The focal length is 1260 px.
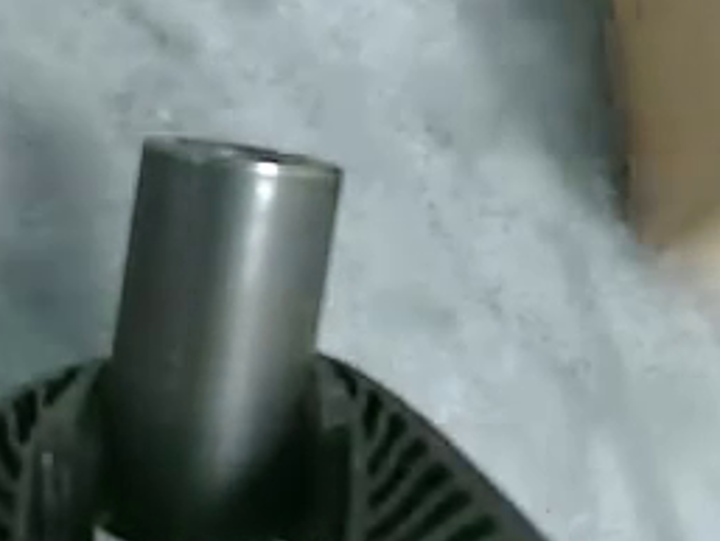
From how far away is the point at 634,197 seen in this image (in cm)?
17.9

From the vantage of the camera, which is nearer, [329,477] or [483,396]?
[329,477]

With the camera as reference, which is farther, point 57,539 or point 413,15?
point 413,15

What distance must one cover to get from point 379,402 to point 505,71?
0.078m

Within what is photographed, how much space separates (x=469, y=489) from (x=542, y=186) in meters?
0.078

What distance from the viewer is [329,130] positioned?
6.78 inches

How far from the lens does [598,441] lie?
0.167 meters

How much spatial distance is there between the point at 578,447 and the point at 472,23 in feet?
0.205

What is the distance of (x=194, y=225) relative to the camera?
11.4cm

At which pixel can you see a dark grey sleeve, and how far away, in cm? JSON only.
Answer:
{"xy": [219, 326], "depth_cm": 11.5}

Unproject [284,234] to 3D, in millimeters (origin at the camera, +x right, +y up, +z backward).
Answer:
(-7, 3, -116)

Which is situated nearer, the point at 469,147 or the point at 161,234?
the point at 161,234

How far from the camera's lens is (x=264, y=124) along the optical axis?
0.559 feet

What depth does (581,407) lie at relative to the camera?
0.168 metres

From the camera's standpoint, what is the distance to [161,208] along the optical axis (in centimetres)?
11.6

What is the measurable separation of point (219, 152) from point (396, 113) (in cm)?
6.3

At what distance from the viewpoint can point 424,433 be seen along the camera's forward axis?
11.5cm

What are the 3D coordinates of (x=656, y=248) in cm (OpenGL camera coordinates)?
(4.0, 0.3, -17.4)
